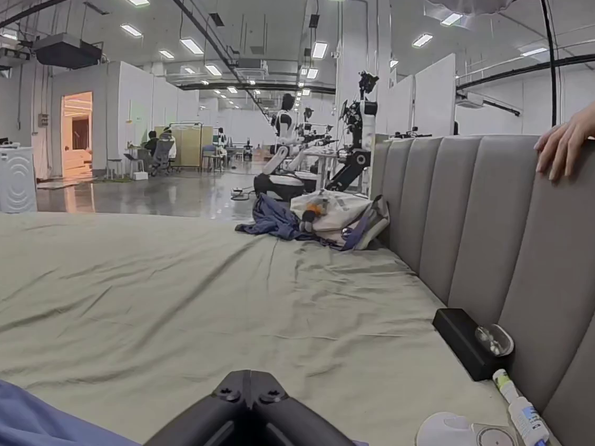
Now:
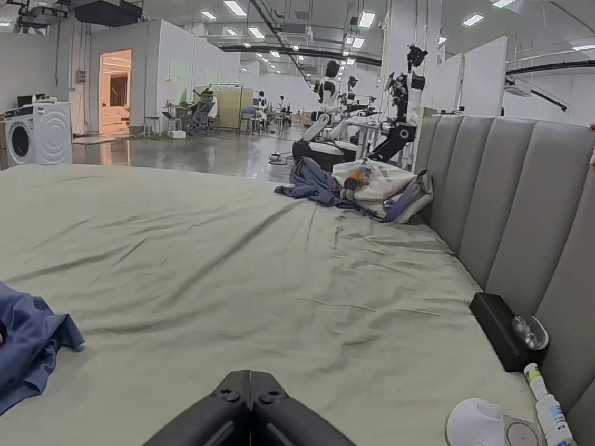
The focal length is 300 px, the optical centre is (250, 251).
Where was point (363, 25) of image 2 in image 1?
[317, 55]
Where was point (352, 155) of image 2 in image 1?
[312, 184]
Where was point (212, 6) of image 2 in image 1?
[169, 45]
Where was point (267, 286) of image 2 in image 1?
[230, 326]
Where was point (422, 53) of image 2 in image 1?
[373, 80]
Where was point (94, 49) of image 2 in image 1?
[55, 91]
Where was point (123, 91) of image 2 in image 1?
[85, 134]
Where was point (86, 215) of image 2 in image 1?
[52, 265]
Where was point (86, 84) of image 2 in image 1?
[48, 127]
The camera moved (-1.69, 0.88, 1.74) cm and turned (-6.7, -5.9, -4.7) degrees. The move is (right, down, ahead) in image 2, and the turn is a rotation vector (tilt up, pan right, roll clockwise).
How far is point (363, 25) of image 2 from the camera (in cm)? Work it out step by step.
Match in image 1: (317, 55)
Lens distortion: too large to triangulate
Depth by eye ≈ 549.9 cm
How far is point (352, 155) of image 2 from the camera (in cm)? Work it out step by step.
Match in image 1: (312, 184)
Lens distortion: too large to triangulate
Depth by eye ≈ 439.0 cm
